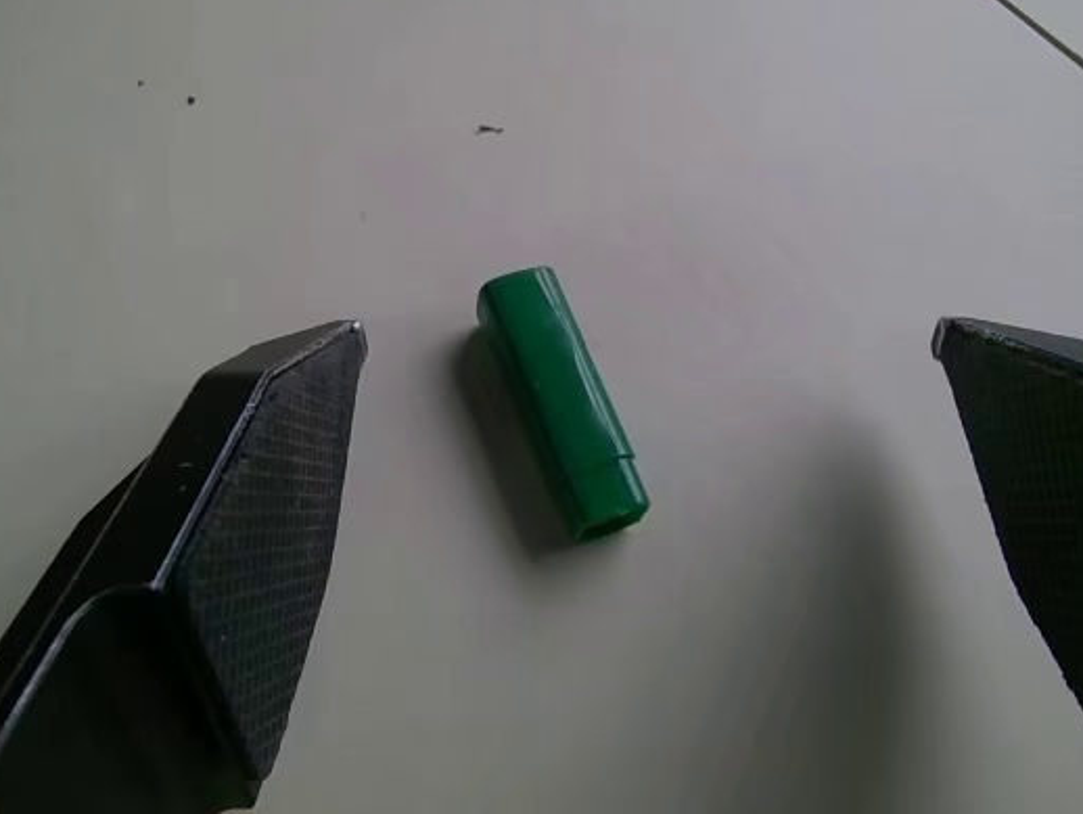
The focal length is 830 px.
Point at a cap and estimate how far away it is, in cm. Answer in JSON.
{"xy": [565, 404], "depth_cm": 10.0}
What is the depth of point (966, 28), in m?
0.178
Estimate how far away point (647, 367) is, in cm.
11.7
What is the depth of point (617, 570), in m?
0.101
